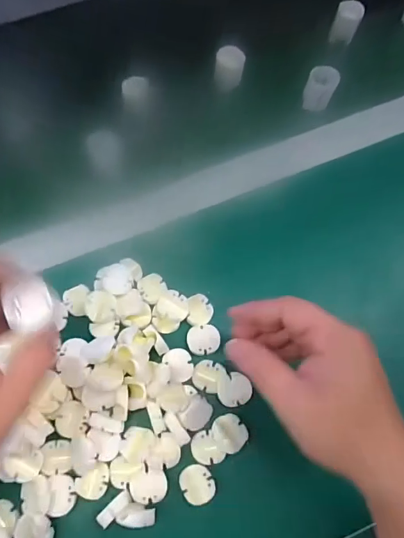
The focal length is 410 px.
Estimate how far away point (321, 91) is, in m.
0.421
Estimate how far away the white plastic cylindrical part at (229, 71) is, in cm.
44.6
